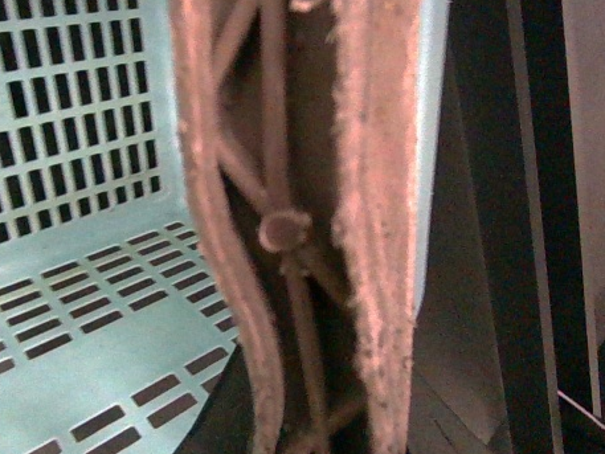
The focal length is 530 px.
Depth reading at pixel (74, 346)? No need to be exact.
roughly 27 centimetres

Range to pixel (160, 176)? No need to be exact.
roughly 37 centimetres

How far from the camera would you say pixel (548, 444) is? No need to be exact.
roughly 82 centimetres

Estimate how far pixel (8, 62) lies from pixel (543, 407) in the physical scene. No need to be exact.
roughly 79 centimetres

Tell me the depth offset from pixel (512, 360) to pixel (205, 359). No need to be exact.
roughly -50 centimetres

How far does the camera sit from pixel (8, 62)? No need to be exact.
roughly 28 centimetres

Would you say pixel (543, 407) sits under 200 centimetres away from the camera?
yes

